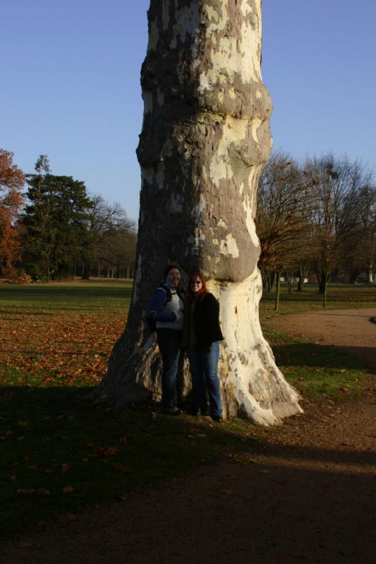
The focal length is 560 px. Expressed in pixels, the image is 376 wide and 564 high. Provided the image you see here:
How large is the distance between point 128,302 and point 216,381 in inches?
963

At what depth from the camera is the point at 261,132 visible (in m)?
7.19

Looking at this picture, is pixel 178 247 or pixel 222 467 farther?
pixel 178 247

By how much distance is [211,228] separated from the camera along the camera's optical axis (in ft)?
21.9

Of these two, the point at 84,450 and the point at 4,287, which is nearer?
the point at 84,450

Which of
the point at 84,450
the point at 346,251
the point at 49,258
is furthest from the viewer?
the point at 49,258

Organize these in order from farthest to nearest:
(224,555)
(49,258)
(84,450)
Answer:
1. (49,258)
2. (84,450)
3. (224,555)

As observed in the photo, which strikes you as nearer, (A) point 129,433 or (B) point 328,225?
(A) point 129,433

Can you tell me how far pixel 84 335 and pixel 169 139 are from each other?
31.9 feet

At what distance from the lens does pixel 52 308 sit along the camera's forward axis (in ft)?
81.7

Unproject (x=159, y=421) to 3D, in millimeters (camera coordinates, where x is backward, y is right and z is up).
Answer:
(-6422, -321, -1585)

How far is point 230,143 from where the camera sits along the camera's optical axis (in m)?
6.86

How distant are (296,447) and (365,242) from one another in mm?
40548

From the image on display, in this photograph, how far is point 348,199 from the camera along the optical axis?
156 feet

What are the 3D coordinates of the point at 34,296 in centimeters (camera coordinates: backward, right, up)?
(-3491, -951, -89)

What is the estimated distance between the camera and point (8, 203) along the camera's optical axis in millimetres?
54125

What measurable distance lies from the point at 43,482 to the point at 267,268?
24636mm

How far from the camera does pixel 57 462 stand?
5.38 m

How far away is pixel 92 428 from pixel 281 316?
19014 mm

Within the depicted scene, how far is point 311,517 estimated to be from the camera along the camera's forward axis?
4449 mm

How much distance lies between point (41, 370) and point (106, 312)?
13061 mm

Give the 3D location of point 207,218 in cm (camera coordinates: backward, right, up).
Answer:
(-668, 23, 75)

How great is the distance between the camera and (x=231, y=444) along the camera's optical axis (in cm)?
609
